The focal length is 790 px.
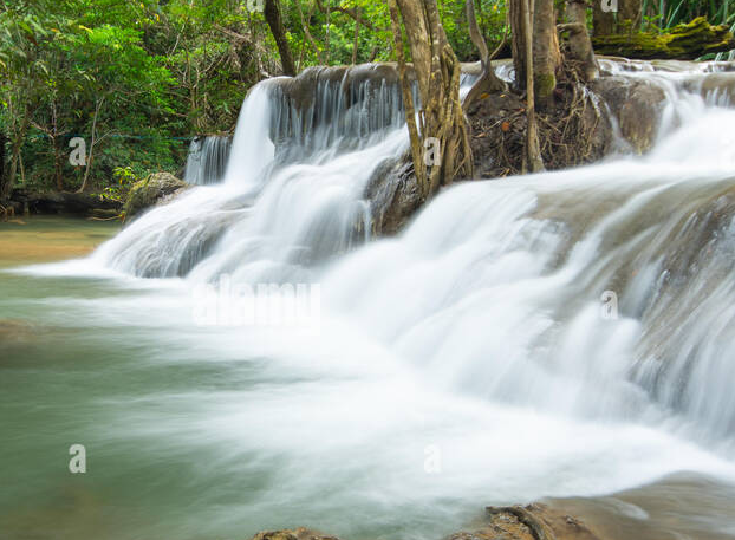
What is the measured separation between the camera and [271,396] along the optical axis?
6.19 meters

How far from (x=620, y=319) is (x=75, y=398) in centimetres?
430

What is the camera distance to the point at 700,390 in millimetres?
5364

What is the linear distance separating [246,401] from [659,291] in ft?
10.8

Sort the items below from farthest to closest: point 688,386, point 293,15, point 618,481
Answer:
1. point 293,15
2. point 688,386
3. point 618,481

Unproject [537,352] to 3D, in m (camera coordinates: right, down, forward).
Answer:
(1.28, 0.67, 6.31)

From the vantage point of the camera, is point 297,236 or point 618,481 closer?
point 618,481

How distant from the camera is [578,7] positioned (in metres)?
13.9

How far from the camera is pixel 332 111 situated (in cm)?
1669

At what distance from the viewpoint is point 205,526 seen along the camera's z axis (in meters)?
3.75

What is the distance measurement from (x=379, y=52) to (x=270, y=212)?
14.3 m

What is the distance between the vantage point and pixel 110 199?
75.0 ft

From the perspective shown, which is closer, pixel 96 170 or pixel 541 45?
pixel 541 45

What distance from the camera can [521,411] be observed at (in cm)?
587

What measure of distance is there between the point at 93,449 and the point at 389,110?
1169 centimetres

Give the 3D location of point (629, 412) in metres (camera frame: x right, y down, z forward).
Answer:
(1.72, 0.98, 5.50)

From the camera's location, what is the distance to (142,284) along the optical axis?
473 inches

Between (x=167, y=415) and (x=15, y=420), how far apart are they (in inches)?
42.0

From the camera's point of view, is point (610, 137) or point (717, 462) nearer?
point (717, 462)

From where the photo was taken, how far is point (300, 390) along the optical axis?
21.0 feet

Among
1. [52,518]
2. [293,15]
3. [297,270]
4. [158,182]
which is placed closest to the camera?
[52,518]

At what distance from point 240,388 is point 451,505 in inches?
108

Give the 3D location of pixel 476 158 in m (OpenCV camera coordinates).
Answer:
(1.43, -1.47, 11.39)
